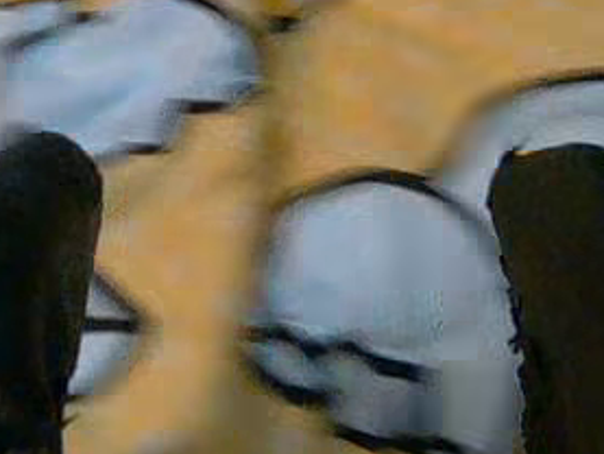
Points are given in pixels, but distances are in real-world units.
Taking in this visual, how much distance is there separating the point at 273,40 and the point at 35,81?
0.313 feet

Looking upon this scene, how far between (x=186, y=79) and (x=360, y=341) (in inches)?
4.74

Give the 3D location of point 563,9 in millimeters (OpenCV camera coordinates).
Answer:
(95, -79, 323)

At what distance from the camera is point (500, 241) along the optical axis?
108mm

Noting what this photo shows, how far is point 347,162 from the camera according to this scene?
300 mm

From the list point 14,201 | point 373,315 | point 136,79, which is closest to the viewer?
point 14,201

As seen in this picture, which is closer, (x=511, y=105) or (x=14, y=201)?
(x=14, y=201)

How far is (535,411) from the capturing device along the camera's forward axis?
9.6cm

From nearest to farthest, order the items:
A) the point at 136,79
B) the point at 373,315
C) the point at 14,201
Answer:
the point at 14,201
the point at 373,315
the point at 136,79

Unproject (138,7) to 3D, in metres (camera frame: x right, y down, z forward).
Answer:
(-0.067, -0.089, 0.350)

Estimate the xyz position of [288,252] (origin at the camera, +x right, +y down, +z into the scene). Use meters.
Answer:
(-0.004, 0.007, 0.282)

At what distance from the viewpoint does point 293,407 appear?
0.847ft

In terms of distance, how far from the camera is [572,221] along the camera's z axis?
0.294 ft

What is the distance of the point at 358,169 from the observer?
29.8cm

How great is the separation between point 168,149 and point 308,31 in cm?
7.5

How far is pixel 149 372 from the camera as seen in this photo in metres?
0.264

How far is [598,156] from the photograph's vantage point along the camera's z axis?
0.316 ft

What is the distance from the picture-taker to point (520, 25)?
32.2 cm

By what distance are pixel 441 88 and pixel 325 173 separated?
53 mm

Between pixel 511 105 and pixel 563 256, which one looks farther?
pixel 511 105

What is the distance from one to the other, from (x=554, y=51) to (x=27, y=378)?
10.79 inches
